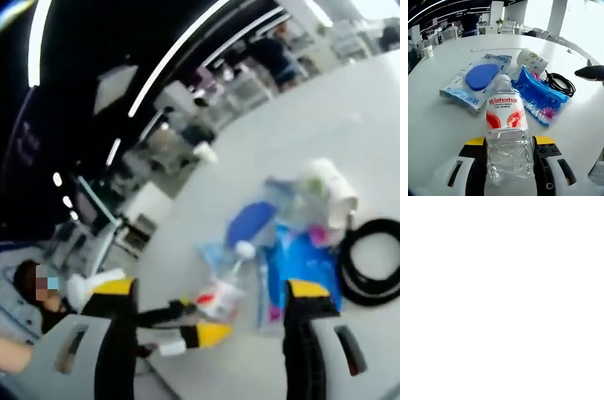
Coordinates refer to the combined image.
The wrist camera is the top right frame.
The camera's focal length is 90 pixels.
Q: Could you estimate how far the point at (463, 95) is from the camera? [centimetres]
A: 15.7 centimetres
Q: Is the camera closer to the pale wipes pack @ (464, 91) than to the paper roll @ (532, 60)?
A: yes
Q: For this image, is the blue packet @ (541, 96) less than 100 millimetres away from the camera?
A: no
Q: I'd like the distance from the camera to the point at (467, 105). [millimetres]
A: 143 millimetres
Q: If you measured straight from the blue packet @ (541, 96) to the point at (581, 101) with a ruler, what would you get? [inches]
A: 7.1 inches
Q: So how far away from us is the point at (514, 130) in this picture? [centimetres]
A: 9.0 centimetres
